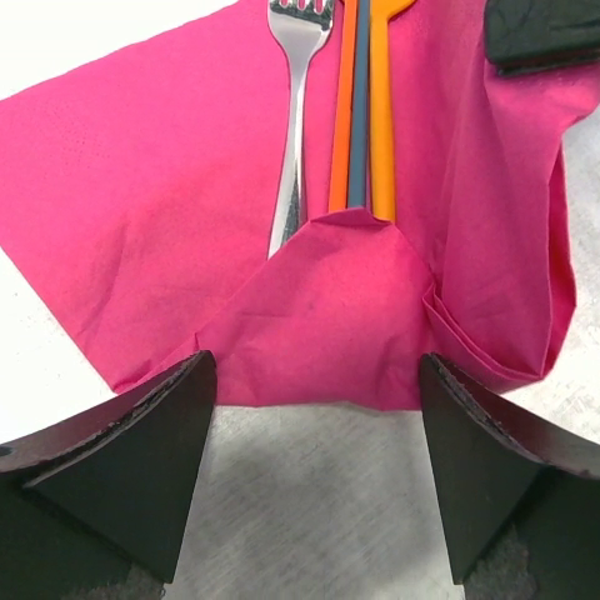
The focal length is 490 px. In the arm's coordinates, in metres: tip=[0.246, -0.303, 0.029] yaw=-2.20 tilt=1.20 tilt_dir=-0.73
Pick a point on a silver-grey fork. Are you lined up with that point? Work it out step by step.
Silver-grey fork: at (303, 30)
Going straight down, the gripper lands at: (318, 362)
Gap right in the image ≈ -0.008 m
Gap up in the image ≈ 0.132 m
Image right, in the arm's axes = (cos(yaw), sin(yaw)) = (cos(-2.20), sin(-2.20)) = (-0.589, -0.808)
Image up, in the arm's axes = (-sin(yaw), cos(yaw)) = (0.808, -0.589)
Move = gap right · image right + gap up · image up = -0.008 · (-0.589, -0.808) + 0.132 · (0.808, -0.589) = (0.111, -0.071) m
New position = tip + move = (0.246, -0.303) + (0.111, -0.071) = (0.357, -0.374) m
Distance to move = √(0.111² + (-0.071)²) = 0.132 m
Lined up (within 0.02 m)? 0.132 ≥ 0.02, so no
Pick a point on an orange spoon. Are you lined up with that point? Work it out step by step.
Orange spoon: at (383, 109)
Going straight down, the gripper lands at: (318, 362)
Gap right in the image ≈ 0.022 m
Gap up in the image ≈ 0.095 m
Image right, in the arm's axes = (cos(yaw), sin(yaw)) = (cos(-2.20), sin(-2.20)) = (-0.589, -0.808)
Image up, in the arm's axes = (-sin(yaw), cos(yaw)) = (0.808, -0.589)
Move = gap right · image right + gap up · image up = 0.022 · (-0.589, -0.808) + 0.095 · (0.808, -0.589) = (0.064, -0.074) m
New position = tip + move = (0.246, -0.303) + (0.064, -0.074) = (0.310, -0.377) m
Distance to move = √(0.064² + (-0.074)²) = 0.098 m
Lined up (within 0.02 m)? 0.098 ≥ 0.02, so no
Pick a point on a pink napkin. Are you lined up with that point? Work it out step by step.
Pink napkin: at (121, 178)
Going straight down, the gripper lands at: (318, 362)
Gap right in the image ≈ -0.066 m
Gap up in the image ≈ 0.061 m
Image right, in the arm's axes = (cos(yaw), sin(yaw)) = (cos(-2.20), sin(-2.20)) = (-0.589, -0.808)
Image up, in the arm's axes = (-sin(yaw), cos(yaw)) = (0.808, -0.589)
Move = gap right · image right + gap up · image up = -0.066 · (-0.589, -0.808) + 0.061 · (0.808, -0.589) = (0.088, 0.017) m
New position = tip + move = (0.246, -0.303) + (0.088, 0.017) = (0.334, -0.286) m
Distance to move = √(0.088² + 0.017²) = 0.090 m
Lined up (within 0.02 m)? 0.090 ≥ 0.02, so no
